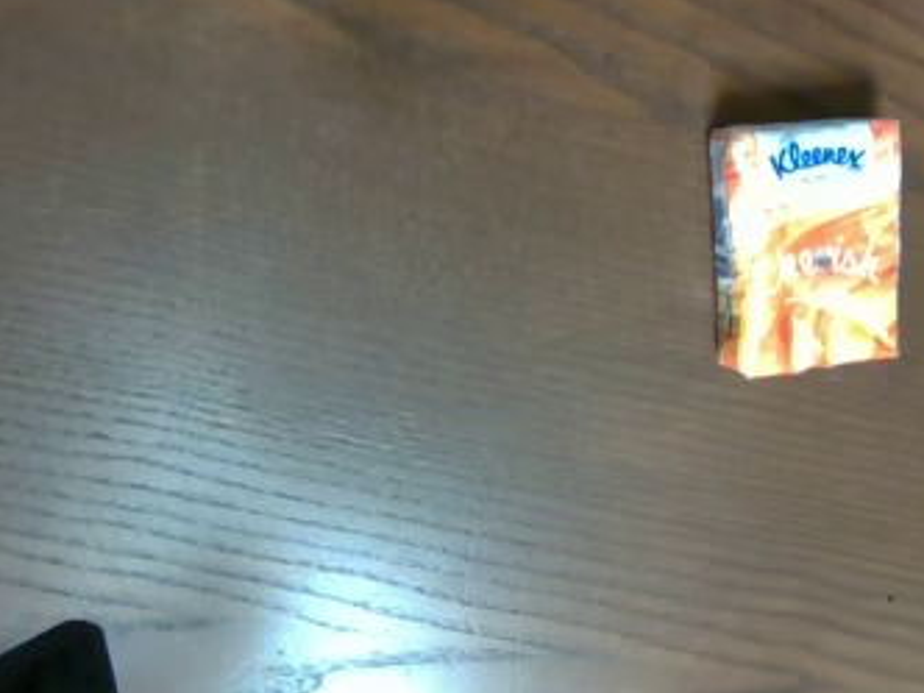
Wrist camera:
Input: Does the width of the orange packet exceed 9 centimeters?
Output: no
